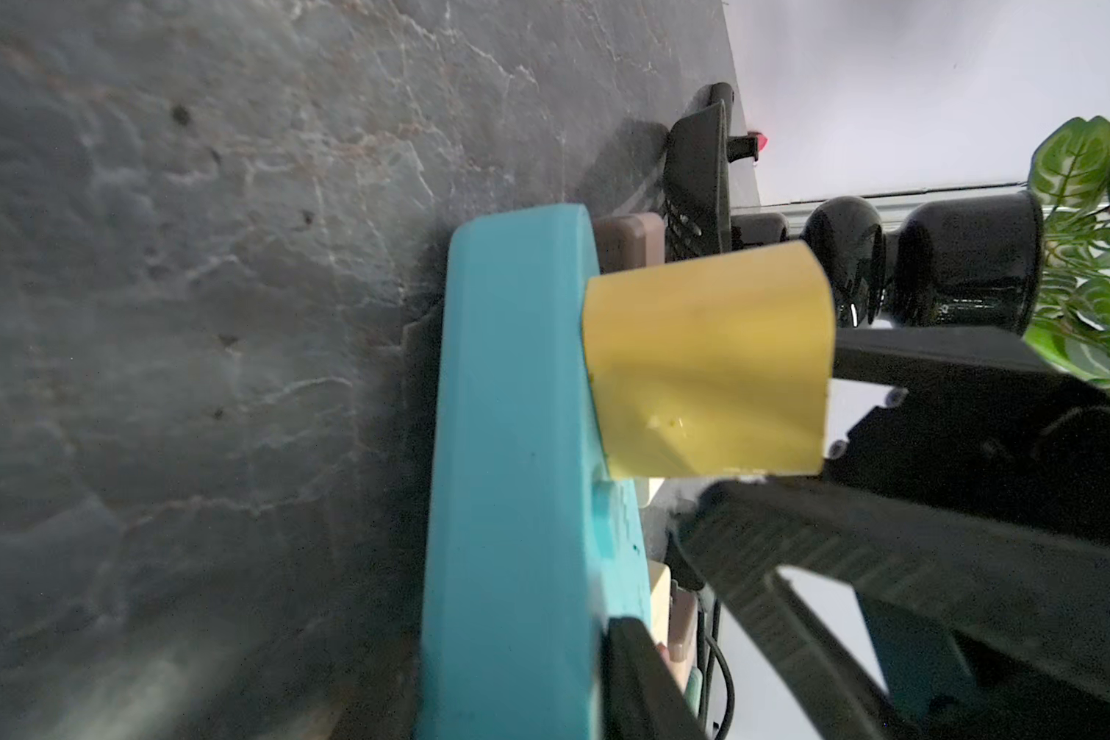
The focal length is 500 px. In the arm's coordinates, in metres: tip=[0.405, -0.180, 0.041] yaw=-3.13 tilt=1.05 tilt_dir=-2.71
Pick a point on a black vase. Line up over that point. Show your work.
Black vase: pixel (947, 272)
Going straight down, the gripper lands at: (388, 602)
Offset right in the picture ≈ 0.315 m
Offset up in the picture ≈ 0.081 m
Picture right, in the arm's axes = (cos(yaw), sin(yaw)) = (cos(-3.13), sin(-3.13)) = (-1.000, -0.012)
Picture up, in the arm's axes = (-sin(yaw), cos(yaw)) = (0.012, -1.000)
Move = offset right * picture right + offset up * picture up = 0.315 * (-1.000, -0.012) + 0.081 * (0.012, -1.000) = (-0.314, -0.085) m
Goal = tip + move = (0.405, -0.180) + (-0.314, -0.085) = (0.091, -0.265) m
Distance to move = sqrt((-0.314)^2 + (-0.085)^2) = 0.325 m
Lined up already (within 0.02 m)? 0.325 >= 0.02, so no
